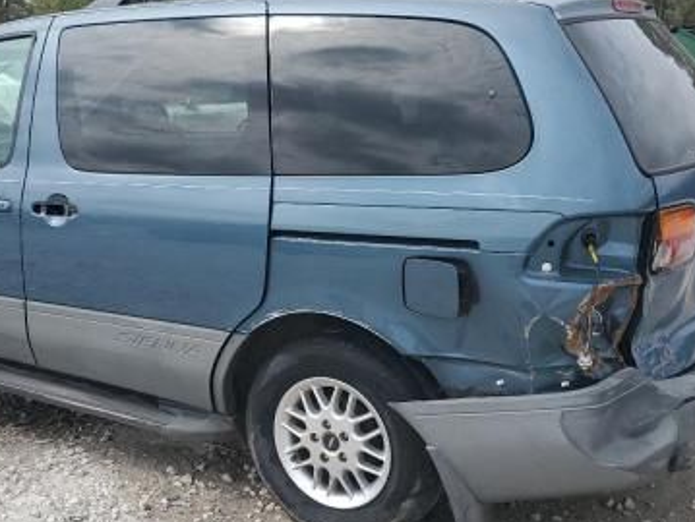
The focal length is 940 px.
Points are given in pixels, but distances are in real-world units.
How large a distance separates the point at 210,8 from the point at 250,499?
6.15 feet

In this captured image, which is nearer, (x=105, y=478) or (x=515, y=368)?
(x=515, y=368)

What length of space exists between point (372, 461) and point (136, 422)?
0.95 meters

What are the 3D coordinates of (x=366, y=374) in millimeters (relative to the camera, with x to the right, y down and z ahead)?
(61, 368, 3063)

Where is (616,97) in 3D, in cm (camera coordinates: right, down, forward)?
(81, -49, 293)

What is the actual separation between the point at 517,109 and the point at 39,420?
2.74 metres

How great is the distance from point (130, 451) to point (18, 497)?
57 centimetres

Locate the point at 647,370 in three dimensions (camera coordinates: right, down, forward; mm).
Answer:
(918, 337, 2961)

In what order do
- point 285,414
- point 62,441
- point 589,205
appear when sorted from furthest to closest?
point 62,441 → point 285,414 → point 589,205

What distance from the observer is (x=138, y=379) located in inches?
142

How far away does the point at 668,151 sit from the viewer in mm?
3046

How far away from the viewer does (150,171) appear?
345 cm

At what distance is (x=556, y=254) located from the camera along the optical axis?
2748 millimetres

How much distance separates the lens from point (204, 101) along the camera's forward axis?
340 centimetres

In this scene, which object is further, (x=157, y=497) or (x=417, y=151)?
(x=157, y=497)

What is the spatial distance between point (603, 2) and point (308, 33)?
3.33 feet

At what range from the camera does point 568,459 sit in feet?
9.15

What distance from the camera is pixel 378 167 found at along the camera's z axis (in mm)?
3027

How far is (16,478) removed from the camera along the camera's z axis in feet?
12.4

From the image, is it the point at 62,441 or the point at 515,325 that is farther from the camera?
the point at 62,441

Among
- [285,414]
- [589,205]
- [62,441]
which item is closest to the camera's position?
[589,205]

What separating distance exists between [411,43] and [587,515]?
1.85m

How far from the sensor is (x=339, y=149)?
10.2 feet
